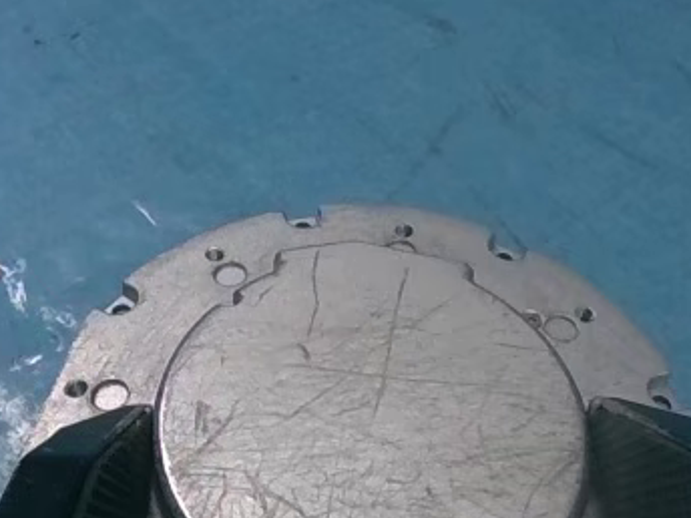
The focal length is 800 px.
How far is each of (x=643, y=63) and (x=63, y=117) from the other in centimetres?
18.5

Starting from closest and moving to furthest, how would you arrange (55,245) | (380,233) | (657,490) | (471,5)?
(657,490) → (380,233) → (55,245) → (471,5)

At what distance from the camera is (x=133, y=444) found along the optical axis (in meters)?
0.09

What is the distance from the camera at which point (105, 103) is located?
230mm

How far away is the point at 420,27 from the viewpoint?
0.27 metres

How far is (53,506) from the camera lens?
0.231 feet

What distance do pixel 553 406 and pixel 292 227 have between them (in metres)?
0.05

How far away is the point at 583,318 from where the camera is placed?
0.13m

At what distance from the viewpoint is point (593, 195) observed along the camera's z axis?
0.738ft

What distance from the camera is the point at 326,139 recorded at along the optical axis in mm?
230

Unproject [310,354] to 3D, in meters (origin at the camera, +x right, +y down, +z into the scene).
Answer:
(-0.005, 0.013, 0.106)

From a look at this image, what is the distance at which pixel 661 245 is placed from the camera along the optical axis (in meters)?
0.21

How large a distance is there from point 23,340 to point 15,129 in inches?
2.96

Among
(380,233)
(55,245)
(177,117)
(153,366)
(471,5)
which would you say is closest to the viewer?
(153,366)

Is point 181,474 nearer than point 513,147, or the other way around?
point 181,474

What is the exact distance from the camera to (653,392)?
0.12 metres

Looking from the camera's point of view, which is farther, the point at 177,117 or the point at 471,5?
the point at 471,5

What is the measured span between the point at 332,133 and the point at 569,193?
0.07m

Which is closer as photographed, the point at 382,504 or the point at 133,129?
the point at 382,504

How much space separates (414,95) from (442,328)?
0.15 m

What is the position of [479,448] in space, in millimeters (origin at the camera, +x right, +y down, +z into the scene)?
(16, 24, 98)

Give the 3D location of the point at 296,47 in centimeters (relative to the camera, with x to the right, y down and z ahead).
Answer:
(-1.6, -6.6, 25.8)
